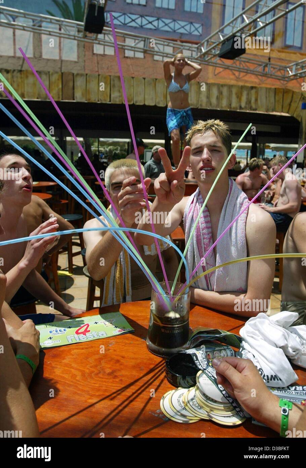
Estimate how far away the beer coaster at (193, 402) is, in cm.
78.3
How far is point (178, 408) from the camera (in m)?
0.77
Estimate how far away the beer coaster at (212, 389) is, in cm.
78.2
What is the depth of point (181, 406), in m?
0.79
